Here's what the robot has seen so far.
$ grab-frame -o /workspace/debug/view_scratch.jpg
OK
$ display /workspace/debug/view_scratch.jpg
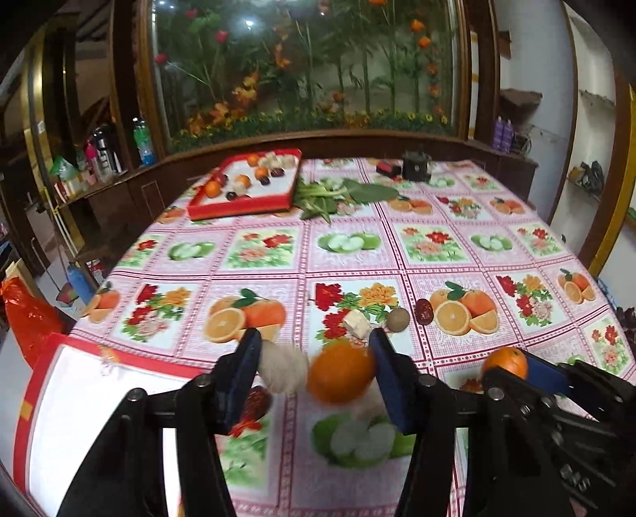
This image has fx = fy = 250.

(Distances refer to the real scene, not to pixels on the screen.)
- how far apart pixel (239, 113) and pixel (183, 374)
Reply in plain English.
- roughly 1.319 meters
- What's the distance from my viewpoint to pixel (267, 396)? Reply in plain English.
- The depth is 0.178 meters.
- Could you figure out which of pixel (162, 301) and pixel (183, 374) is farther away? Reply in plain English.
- It's pixel (162, 301).
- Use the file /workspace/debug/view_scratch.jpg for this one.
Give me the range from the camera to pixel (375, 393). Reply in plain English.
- Roughly 0.178 meters.
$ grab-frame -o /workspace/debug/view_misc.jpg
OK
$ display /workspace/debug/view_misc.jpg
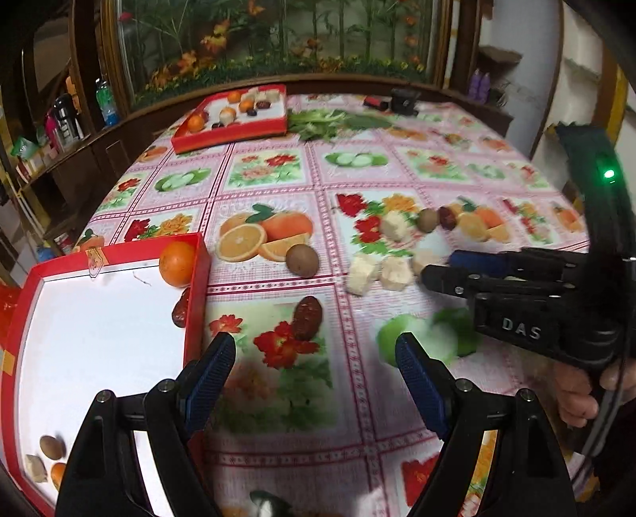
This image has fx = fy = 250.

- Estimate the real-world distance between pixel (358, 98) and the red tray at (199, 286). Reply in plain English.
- ~0.620 meters
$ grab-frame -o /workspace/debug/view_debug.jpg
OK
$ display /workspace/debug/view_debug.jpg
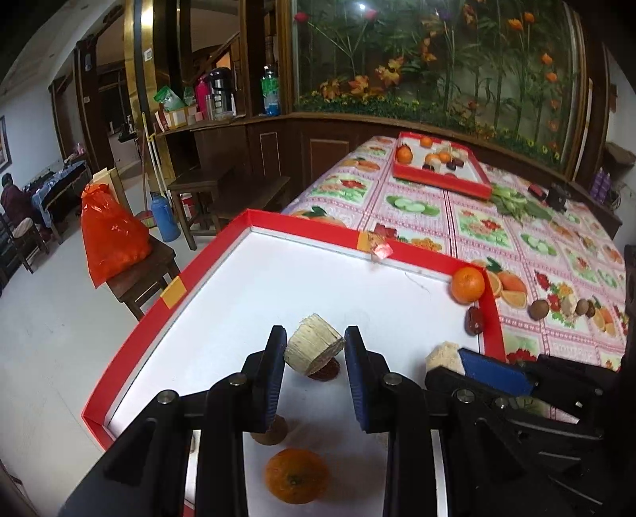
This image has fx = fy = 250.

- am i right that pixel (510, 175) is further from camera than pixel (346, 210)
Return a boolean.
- True
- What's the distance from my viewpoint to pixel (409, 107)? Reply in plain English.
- The camera is 1.053 meters from pixel (409, 107).
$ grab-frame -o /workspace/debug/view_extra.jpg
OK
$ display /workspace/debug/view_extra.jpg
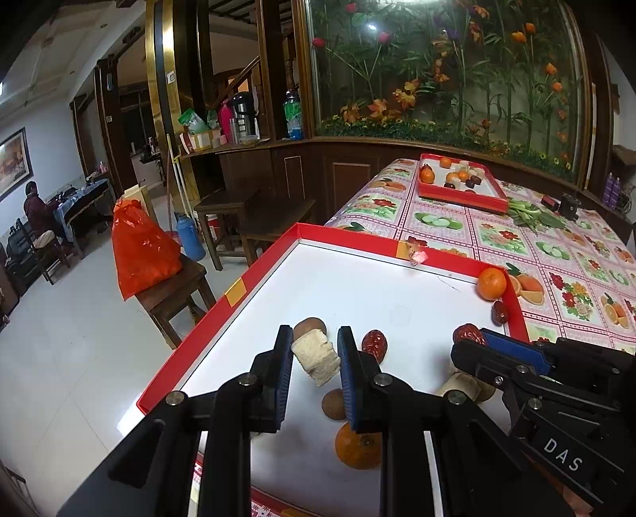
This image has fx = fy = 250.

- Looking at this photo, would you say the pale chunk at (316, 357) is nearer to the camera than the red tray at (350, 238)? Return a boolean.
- True
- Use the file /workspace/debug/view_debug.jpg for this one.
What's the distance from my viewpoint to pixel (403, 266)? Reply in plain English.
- That's 0.232 meters.
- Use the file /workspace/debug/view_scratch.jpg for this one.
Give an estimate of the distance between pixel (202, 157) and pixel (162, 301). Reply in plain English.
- Around 1.176 meters.
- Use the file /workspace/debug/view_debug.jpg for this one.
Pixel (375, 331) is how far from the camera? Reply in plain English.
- It's roughly 0.182 meters from the lens.
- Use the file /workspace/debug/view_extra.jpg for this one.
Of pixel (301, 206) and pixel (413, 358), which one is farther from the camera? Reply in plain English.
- The farther one is pixel (301, 206).
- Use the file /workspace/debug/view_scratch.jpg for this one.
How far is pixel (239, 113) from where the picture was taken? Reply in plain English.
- Maybe 1.078 meters.
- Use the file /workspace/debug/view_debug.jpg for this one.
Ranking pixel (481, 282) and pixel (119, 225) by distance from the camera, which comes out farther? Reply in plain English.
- Pixel (119, 225) is further away.
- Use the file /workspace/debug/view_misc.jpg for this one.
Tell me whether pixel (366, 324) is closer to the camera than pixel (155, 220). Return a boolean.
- True
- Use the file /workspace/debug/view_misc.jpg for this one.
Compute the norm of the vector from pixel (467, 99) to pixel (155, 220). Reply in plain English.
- approx 1.628 meters
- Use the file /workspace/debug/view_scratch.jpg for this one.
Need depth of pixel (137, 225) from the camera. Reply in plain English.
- Pixel (137, 225) sits about 1.208 meters away.
